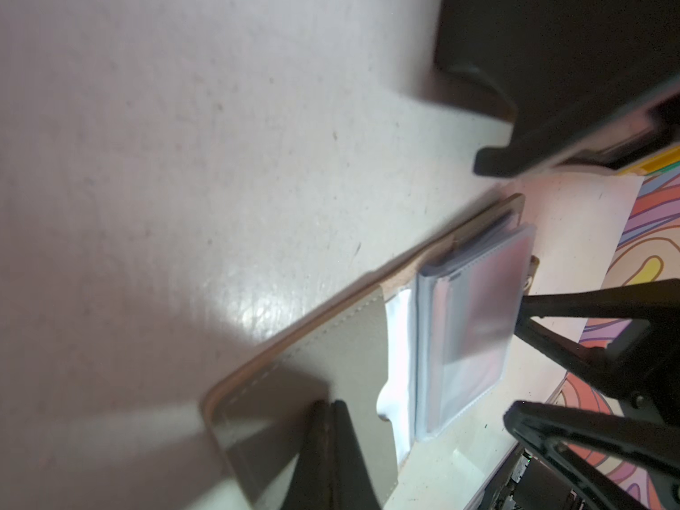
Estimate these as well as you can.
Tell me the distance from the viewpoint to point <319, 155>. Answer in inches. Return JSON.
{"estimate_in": 2.6}
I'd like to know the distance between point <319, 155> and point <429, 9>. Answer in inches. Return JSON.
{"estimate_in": 1.8}
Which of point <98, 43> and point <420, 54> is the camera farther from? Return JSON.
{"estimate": "point <420, 54>"}
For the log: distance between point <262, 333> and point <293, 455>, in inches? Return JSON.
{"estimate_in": 1.9}
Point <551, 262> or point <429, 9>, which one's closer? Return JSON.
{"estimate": "point <429, 9>"}
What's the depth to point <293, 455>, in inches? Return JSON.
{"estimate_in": 3.8}
